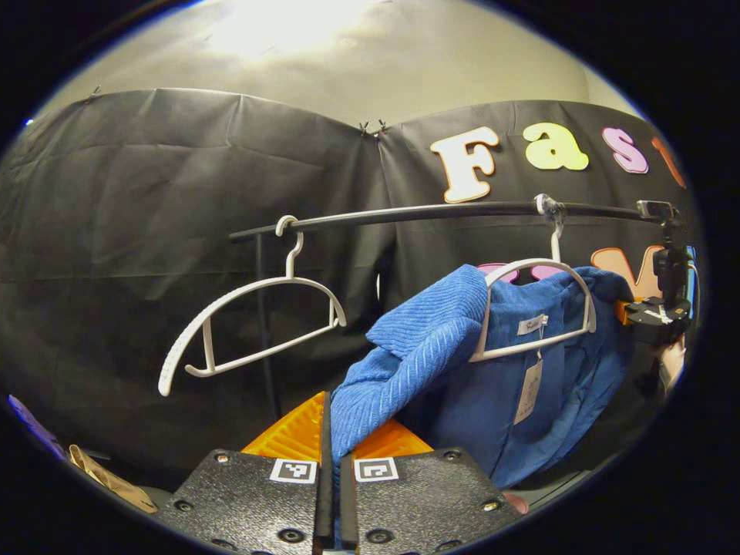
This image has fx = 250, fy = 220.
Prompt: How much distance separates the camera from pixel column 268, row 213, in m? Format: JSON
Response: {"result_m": 0.589}

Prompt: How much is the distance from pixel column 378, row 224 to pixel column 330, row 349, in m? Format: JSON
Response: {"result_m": 0.553}

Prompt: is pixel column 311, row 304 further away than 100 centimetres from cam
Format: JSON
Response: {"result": false}

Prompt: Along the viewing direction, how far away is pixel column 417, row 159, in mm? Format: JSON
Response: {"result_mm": 961}

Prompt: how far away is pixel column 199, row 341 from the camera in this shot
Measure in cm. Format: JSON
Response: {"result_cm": 41.3}

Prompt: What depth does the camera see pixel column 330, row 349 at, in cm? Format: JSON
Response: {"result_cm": 68.8}

